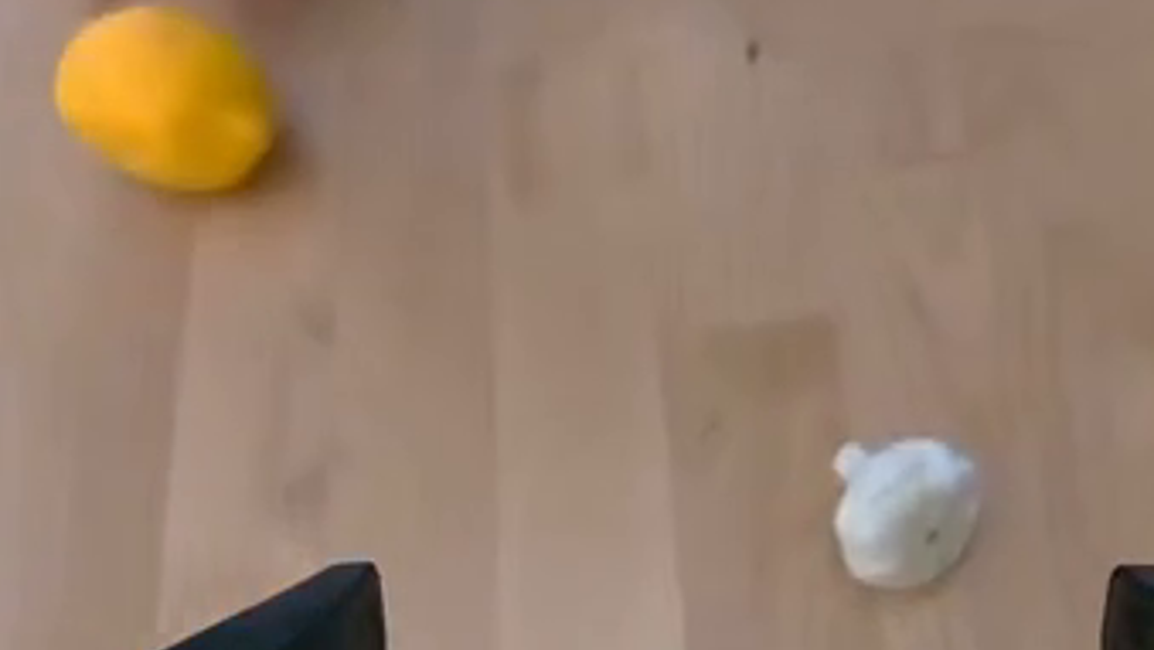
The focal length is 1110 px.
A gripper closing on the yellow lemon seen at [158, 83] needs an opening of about 6.1 cm.
